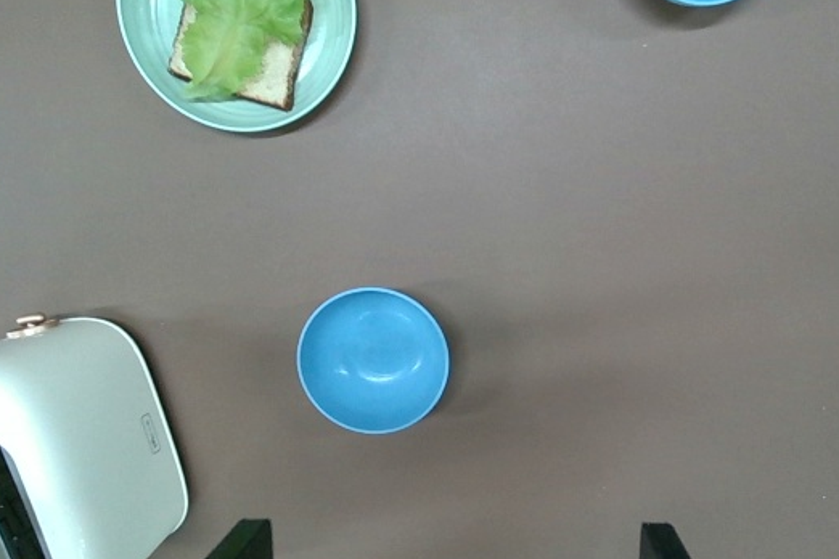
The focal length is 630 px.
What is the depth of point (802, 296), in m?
0.606
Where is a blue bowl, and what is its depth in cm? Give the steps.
Position in the image: (373, 359)
Opposite edges: (298, 360), (449, 360)
Size in the image = 449 - 298 = 151 px
Real size ≈ 13.7 cm
Distance = focal length * real size / size in the image = 630 * 13.7 / 151 = 57.2 cm
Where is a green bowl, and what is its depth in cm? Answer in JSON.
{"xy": [148, 5], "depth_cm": 53.9}
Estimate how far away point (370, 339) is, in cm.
59.4
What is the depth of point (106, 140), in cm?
56.8
